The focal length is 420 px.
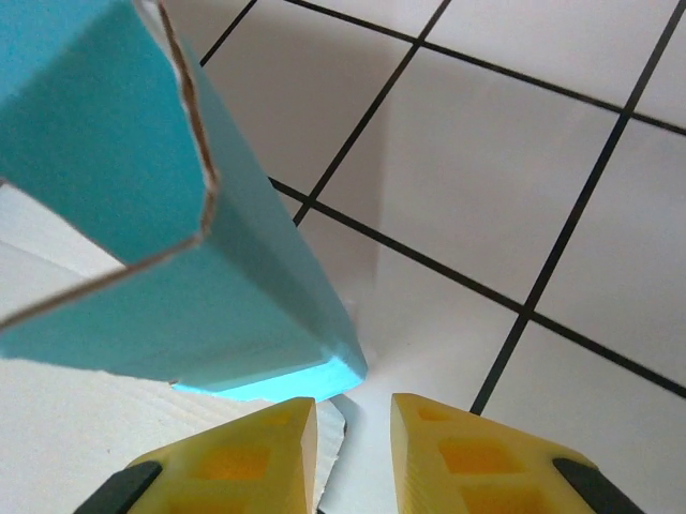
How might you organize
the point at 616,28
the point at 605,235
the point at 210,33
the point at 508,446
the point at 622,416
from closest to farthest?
the point at 508,446 < the point at 622,416 < the point at 605,235 < the point at 616,28 < the point at 210,33

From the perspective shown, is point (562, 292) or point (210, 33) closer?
point (562, 292)

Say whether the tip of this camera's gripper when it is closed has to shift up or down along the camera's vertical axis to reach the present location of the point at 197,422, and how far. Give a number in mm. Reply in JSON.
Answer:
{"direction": "down", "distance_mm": 28}

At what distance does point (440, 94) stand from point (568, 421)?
147 millimetres

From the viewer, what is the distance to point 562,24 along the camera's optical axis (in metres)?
0.199

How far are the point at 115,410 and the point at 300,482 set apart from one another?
133 millimetres

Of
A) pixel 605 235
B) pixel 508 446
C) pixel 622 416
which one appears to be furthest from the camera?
pixel 605 235

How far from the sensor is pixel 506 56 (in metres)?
0.198

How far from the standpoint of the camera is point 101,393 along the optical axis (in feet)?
0.569

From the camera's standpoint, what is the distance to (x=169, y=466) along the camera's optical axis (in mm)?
63

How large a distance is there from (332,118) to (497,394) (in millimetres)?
140

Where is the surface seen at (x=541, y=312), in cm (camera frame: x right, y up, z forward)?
(7.4, -1.9, 15.7)

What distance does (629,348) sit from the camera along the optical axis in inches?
5.85

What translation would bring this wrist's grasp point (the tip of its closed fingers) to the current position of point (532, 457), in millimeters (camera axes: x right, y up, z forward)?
(26, 5, -30)

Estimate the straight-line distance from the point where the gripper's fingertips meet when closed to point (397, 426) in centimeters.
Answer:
1.5

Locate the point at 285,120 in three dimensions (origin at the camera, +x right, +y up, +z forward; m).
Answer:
(-0.028, 0.069, 0.206)

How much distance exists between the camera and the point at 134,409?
0.169m

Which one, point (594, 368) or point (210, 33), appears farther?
point (210, 33)

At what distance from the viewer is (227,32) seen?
0.234 metres

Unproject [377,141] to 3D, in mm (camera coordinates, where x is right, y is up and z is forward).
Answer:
(16, 55, 193)

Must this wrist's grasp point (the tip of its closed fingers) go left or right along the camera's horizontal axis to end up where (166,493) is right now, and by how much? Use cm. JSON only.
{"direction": "left", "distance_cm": 2.6}

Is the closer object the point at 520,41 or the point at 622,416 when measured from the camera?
the point at 622,416

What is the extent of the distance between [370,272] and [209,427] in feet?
0.286

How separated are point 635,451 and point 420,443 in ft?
0.375

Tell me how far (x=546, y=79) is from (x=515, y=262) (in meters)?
0.091

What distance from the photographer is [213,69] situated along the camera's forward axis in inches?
8.84

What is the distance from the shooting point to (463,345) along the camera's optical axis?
6.22 inches
